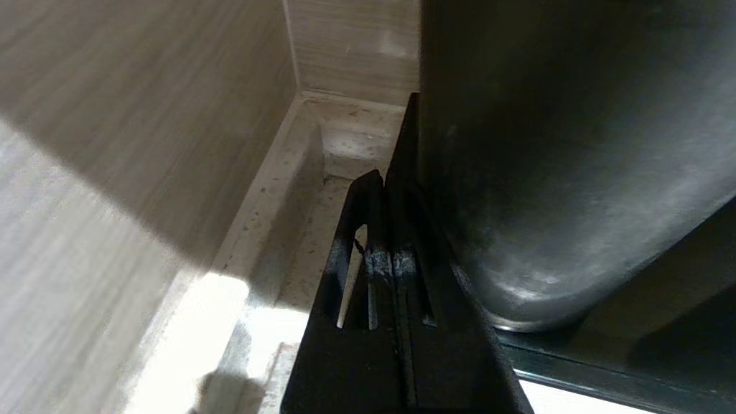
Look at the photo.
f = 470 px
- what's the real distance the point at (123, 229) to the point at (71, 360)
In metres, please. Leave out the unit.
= 0.034
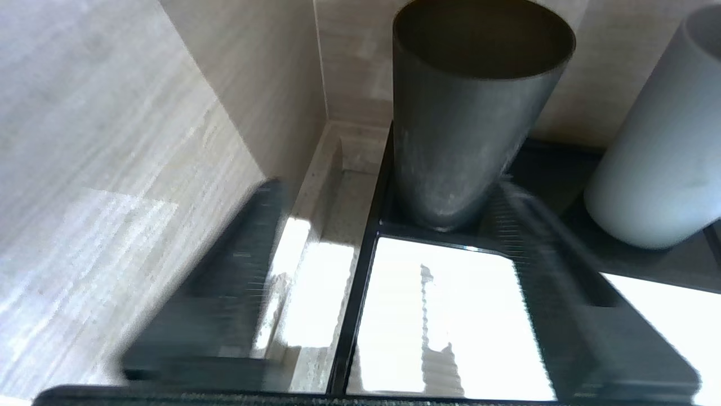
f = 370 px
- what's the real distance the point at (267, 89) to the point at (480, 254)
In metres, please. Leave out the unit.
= 0.154
